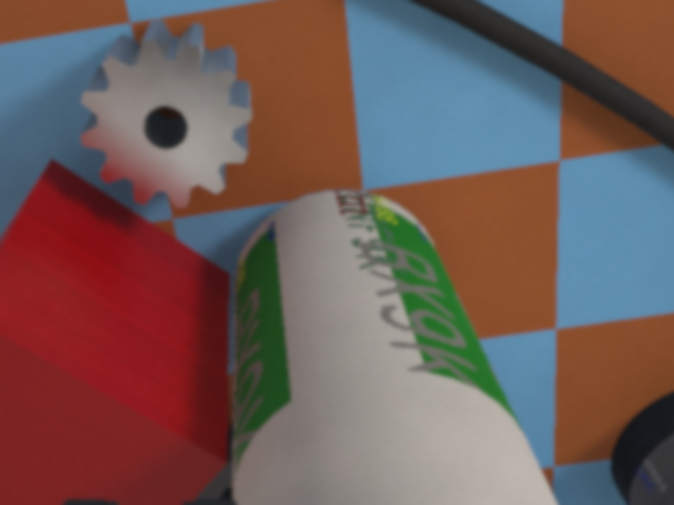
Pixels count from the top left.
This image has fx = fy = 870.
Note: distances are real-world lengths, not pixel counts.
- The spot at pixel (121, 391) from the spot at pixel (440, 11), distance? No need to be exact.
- ~109 mm
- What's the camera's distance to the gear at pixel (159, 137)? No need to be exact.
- ~192 mm
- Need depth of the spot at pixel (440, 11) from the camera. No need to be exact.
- ~198 mm
